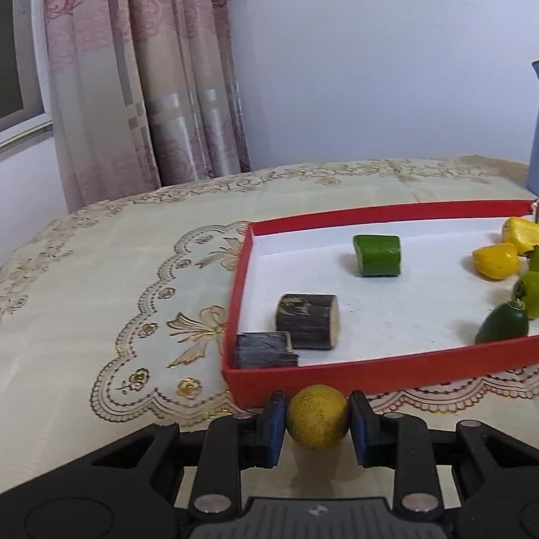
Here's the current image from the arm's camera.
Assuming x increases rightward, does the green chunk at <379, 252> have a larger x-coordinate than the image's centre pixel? yes
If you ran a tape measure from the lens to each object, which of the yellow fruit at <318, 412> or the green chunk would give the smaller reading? the yellow fruit
